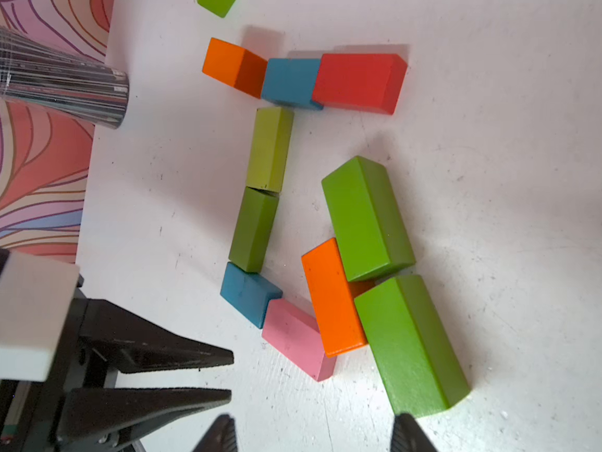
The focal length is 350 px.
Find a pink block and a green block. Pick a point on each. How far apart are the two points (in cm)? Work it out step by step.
Pink block: pixel (290, 326), depth ~ 24.4 cm
Green block: pixel (418, 365), depth ~ 16.6 cm
Gap across the image ~ 6.7 cm
Depth gap = 24.4 - 16.6 = 7.8 cm
Total distance = sqrt(gap across the image**2 + depth gap**2) = sqrt(6.7**2 + 7.8**2) = 10.3 cm
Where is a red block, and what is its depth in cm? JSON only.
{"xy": [359, 80], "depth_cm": 21.7}
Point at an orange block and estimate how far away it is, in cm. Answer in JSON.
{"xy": [331, 291], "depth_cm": 20.5}
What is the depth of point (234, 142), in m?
0.330
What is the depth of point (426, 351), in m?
0.165
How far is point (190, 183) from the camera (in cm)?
38.2
